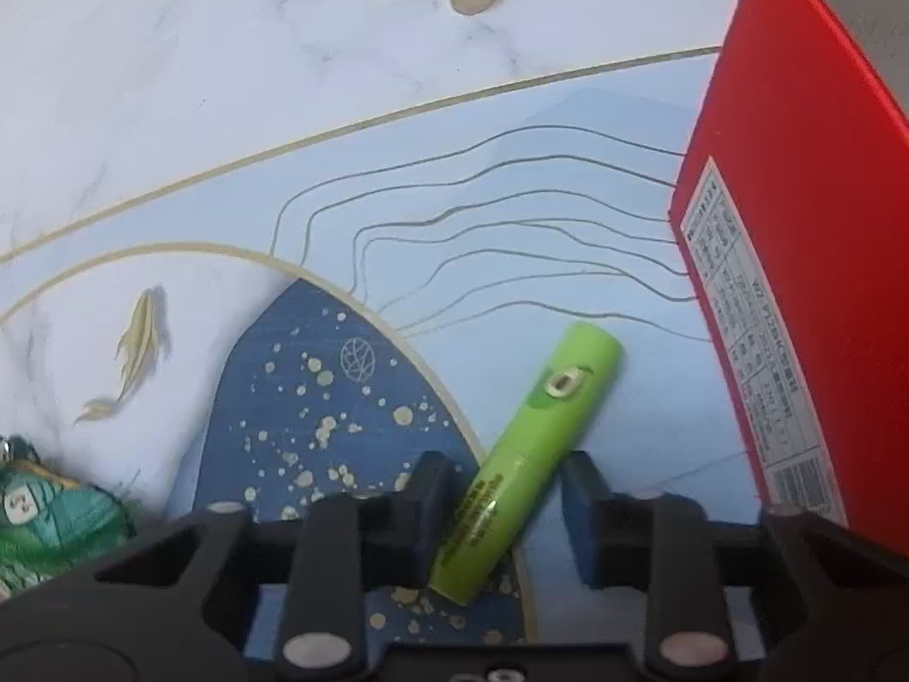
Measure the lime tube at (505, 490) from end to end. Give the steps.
Real span ≈ 8.3 cm
Edges: (441, 594), (604, 331)
Apparent span = √((604 − 441)² + (594 − 331)²) = 309 px
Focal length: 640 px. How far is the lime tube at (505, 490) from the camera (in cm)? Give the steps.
Distance from the camera = focal length × real span ÷ apparent span = 640 × 8.3 ÷ 309 = 17.2 cm
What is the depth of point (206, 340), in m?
0.187
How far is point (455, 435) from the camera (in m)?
0.176
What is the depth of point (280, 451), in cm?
17.4
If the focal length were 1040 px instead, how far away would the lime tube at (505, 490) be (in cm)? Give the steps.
Distance from the camera = focal length × real span ÷ apparent span = 1040 × 8.3 ÷ 309 = 27.9 cm
